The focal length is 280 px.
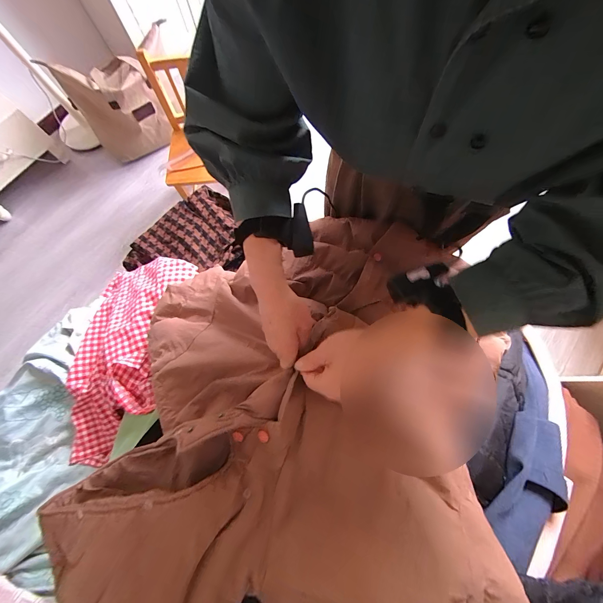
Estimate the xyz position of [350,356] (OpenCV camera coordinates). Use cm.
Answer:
(6.1, 6.9, 34.7)

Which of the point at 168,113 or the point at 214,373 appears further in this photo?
the point at 168,113

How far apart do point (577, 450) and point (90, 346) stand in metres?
1.145

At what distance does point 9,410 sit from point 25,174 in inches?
50.06

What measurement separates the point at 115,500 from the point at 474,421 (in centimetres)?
52.0

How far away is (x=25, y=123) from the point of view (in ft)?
4.277

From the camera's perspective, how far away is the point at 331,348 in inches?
13.35

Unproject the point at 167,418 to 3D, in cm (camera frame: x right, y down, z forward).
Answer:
(-21.4, 18.8, 44.7)

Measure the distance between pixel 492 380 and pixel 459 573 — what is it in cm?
27.8

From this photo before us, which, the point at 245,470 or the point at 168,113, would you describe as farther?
the point at 168,113

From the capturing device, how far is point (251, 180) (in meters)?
0.342

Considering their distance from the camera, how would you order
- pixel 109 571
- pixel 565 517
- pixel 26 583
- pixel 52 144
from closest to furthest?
pixel 109 571 < pixel 565 517 < pixel 26 583 < pixel 52 144

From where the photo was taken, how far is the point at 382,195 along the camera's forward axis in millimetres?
488

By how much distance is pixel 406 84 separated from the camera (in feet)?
0.668

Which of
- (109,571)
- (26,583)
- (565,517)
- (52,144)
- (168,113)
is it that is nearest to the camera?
(109,571)

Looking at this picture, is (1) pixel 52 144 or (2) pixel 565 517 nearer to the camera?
(2) pixel 565 517

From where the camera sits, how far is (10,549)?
605 mm

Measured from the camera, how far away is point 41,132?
136.7cm

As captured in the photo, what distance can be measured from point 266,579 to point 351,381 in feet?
0.802

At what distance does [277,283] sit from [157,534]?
324 mm

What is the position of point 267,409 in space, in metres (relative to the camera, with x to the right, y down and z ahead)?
(-0.045, 0.146, 0.377)

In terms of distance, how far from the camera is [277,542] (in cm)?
32.8

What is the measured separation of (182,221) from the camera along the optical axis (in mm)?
851
